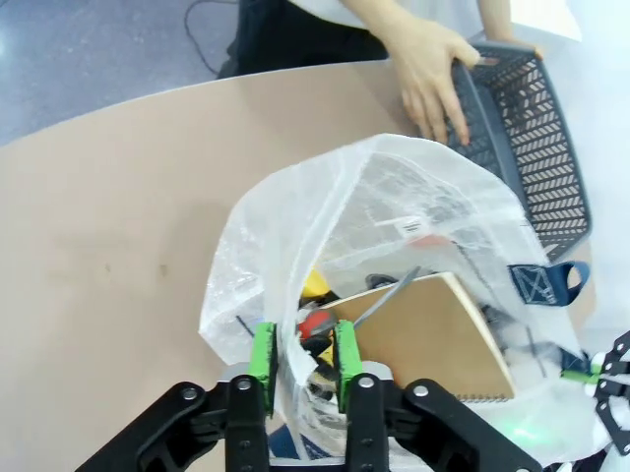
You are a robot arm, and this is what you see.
How far is the spot at (104, 308) from me, looking through this camera in millimeters?
Approximately 316 mm.

How far is the spot at (192, 299) from me, looking through this camera in millimeters?
Approximately 353 mm.

How far is the spot at (602, 249) from me, looking through this camera in millimeters?
Approximately 1087 mm.

How far is the spot at (385, 83) from me, looking through this camera in millimeters?
Approximately 469 mm.

How far is the spot at (66, 335) from me, looking through this camera in millimeters?
Approximately 296 mm.

How far is the spot at (171, 456) from me, looking through this camera in millimeters?
Approximately 86 mm.

camera to the spot at (69, 132) distance pls
Report lengths in millimeters.
Approximately 307 mm.

